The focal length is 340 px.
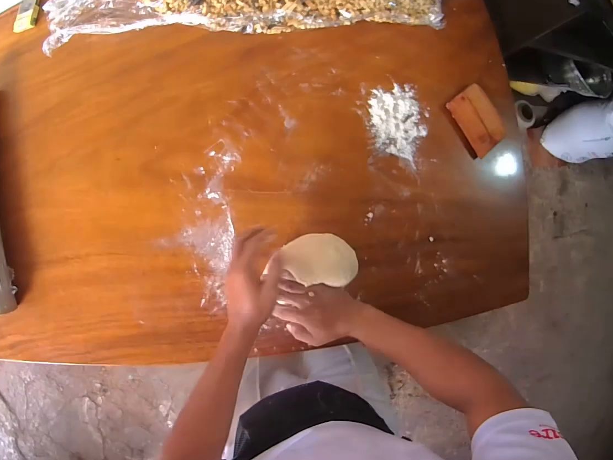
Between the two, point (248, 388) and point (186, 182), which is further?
point (248, 388)

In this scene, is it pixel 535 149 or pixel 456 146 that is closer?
pixel 456 146

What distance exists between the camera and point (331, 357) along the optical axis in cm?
72.9

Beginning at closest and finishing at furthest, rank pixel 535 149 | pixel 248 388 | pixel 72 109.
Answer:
pixel 72 109 < pixel 248 388 < pixel 535 149

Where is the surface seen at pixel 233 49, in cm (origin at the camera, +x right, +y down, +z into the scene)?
(-13.1, -34.2, 56.8)

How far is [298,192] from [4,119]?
0.68 meters

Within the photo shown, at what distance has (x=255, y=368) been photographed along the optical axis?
0.81 meters

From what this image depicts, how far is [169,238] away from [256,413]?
0.34 metres

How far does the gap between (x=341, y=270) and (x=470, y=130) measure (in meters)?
0.40

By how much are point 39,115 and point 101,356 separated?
0.53m

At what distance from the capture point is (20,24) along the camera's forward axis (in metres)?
0.46

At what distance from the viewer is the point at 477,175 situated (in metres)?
0.64

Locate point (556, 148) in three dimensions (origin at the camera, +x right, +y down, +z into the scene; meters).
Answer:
(1.285, -0.411, 1.355)

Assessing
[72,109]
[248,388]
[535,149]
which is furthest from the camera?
[535,149]

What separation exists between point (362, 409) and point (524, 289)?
489 mm

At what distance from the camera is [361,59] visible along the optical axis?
595 millimetres

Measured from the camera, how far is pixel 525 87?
47.91 inches

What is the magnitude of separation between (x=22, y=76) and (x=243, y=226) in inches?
23.86

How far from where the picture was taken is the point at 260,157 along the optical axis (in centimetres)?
59.3

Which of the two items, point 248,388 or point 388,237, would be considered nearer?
point 388,237

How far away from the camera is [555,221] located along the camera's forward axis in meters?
1.54

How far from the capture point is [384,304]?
640 millimetres

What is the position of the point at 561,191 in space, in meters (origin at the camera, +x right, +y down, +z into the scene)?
(1.448, -0.220, 1.516)
